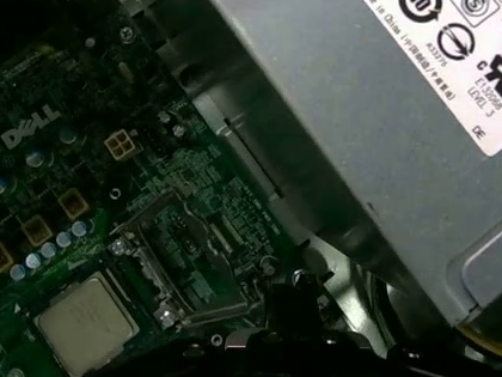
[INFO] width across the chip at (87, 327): 3.3 centimetres
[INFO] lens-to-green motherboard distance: 19.4 centimetres
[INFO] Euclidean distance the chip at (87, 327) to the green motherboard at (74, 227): 4.1 centimetres
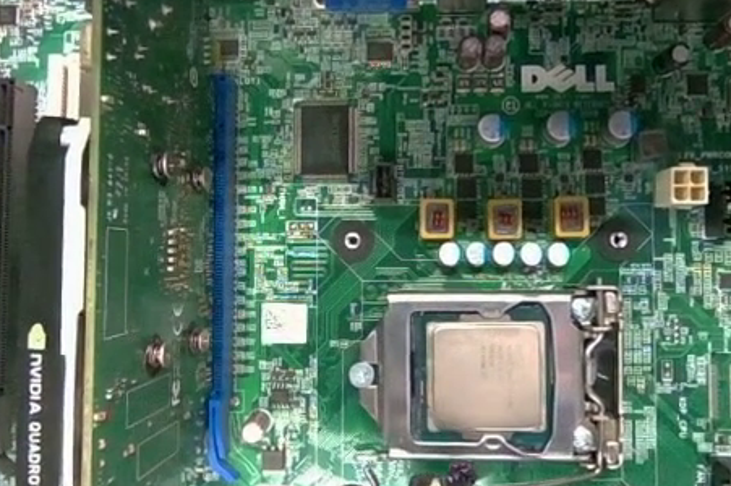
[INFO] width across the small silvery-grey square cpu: 3.2 centimetres
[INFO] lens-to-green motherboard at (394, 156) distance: 18.6 centimetres
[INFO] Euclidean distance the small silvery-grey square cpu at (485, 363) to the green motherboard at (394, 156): 6.4 centimetres
